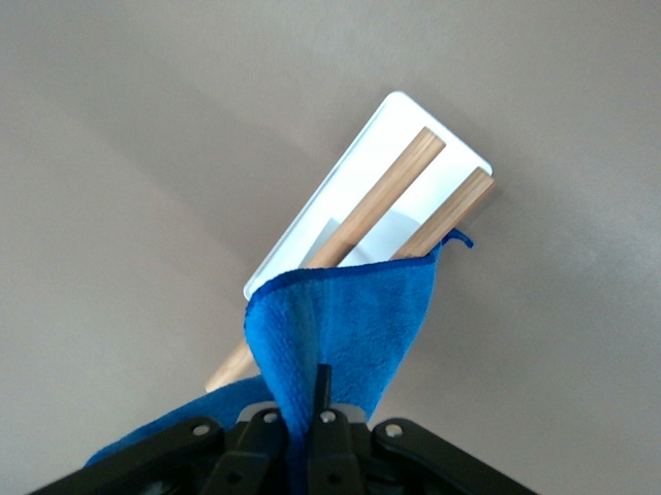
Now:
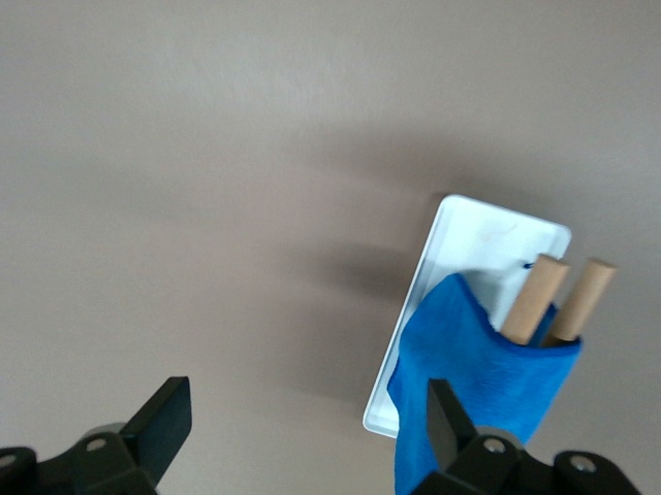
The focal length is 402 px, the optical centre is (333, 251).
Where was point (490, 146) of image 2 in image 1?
[452, 55]
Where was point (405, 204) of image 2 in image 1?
[352, 85]
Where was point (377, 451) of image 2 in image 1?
hidden
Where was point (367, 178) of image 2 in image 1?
[324, 43]
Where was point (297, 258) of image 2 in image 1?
[232, 102]
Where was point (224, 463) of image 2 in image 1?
[106, 286]
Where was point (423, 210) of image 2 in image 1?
[367, 98]
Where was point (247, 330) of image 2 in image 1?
[163, 160]
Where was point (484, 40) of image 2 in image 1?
out of view
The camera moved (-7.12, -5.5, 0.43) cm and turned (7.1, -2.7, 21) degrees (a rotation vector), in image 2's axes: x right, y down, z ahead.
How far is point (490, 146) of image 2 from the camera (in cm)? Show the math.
In image 1: (452, 55)
Lens distortion: small
Corrected for the turn = (452, 55) rotated by (-7.1, 2.7, -21) degrees = (399, 80)
Shift in x = 399 - 490 = -91 px
Pixels from centre = 399 - 333 = 66 px
Depth = (focal length * move right - pixels from centre * move ahead) / shift = (402 * (-7.12) - 66 * 0.43) / (-91) = (-2862.24 - 28.38) / (-91) = -2890.62 / (-91) = 31.8 cm
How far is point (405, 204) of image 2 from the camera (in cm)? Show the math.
In image 1: (352, 85)
Lens distortion: small
Corrected for the turn = (352, 85) rotated by (-7.1, 2.7, -21) degrees = (320, 140)
Shift in x = 320 - 405 = -85 px
Pixels from centre = 320 - 333 = -13 px
Depth = (focal length * move right - pixels from centre * move ahead) / shift = (402 * (-7.12) - (-13) * 0.43) / (-85) = (-2862.24 - (-5.59)) / (-85) = -2856.65 / (-85) = 33.6 cm
